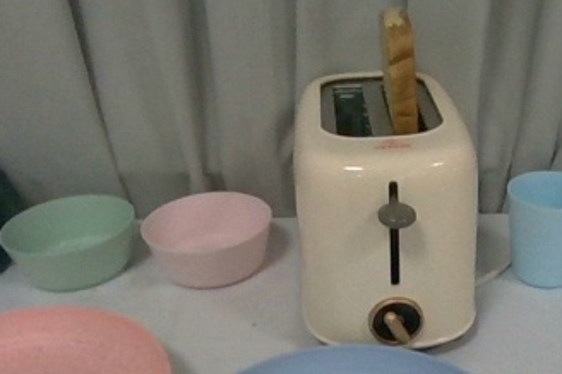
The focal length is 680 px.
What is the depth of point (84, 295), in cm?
61.5
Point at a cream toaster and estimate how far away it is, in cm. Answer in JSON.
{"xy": [386, 198], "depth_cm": 45.0}
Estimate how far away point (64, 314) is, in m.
0.55
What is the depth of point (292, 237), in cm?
69.9
